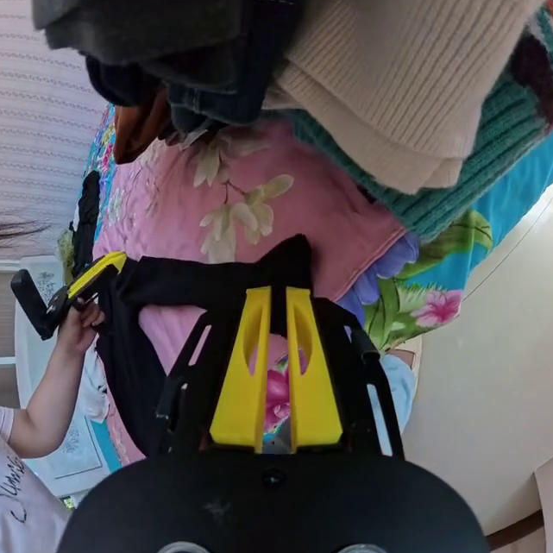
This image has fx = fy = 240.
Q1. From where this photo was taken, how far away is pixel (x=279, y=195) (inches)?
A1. 10.0 in

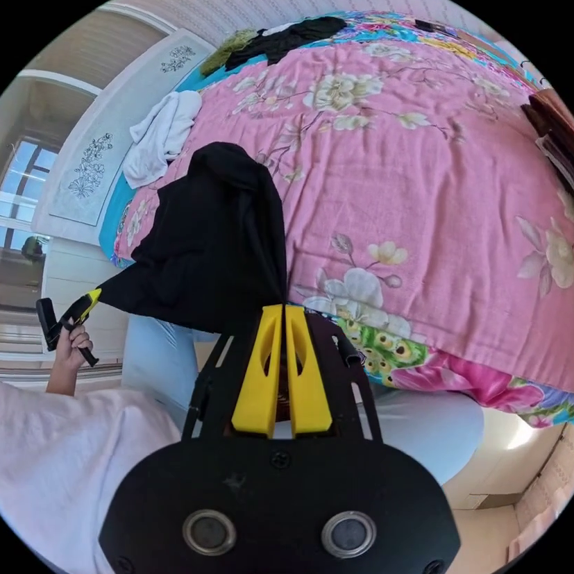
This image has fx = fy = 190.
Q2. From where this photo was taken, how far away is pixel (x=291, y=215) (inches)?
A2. 10.4 in

